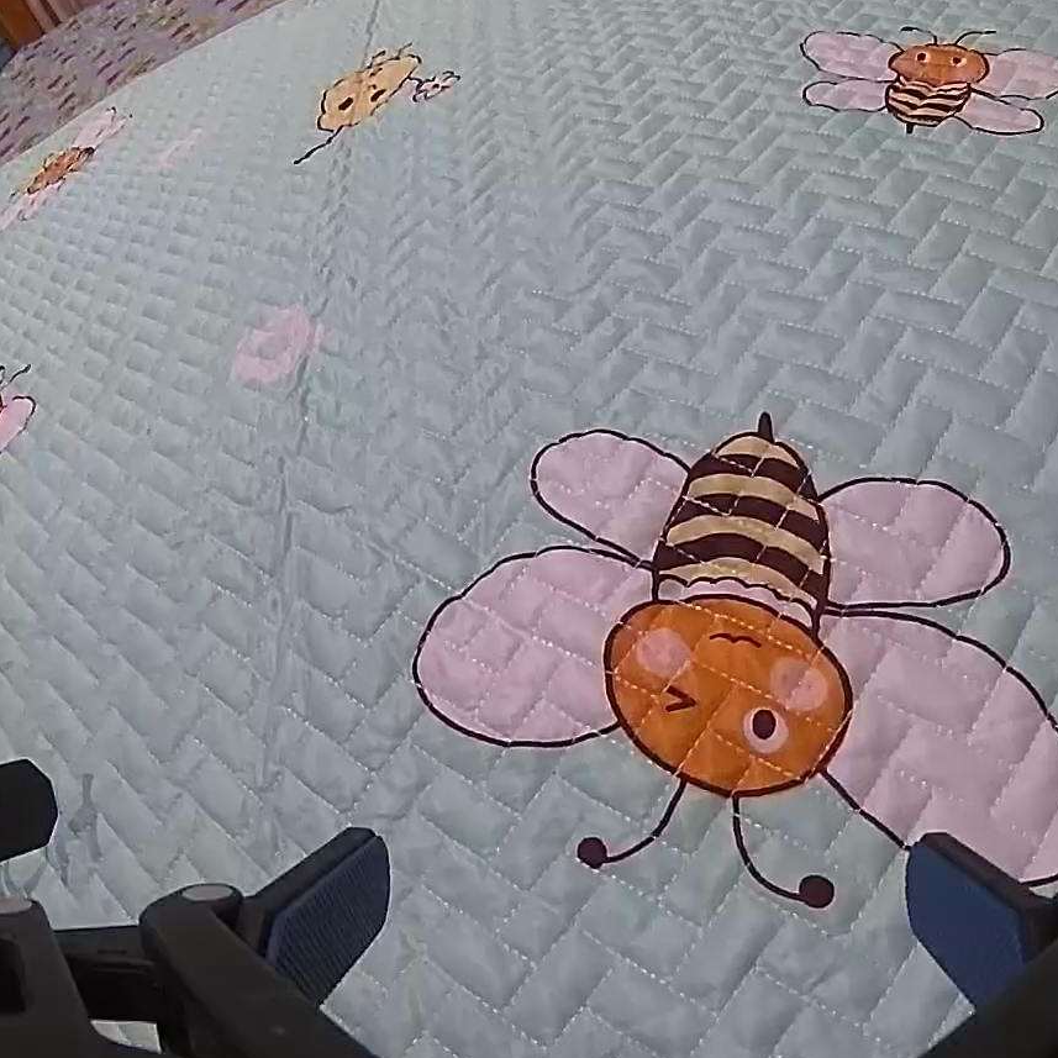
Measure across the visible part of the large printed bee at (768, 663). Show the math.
True size: about 15.9 cm
Endpoints: (423, 698), (978, 642)
Apparent size = sqrt((978 - 423)^2 + (698 - 642)^2) = 558 px
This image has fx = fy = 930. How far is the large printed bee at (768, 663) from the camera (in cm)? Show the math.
Depth = focal length * true size / apparent size = 930 * 15.9 / 558 = 26.5 cm
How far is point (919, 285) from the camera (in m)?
0.299
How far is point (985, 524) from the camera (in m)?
0.251
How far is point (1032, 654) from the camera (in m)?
0.231
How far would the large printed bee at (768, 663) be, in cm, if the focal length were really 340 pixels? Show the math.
Depth = focal length * true size / apparent size = 340 * 15.9 / 558 = 9.7 cm
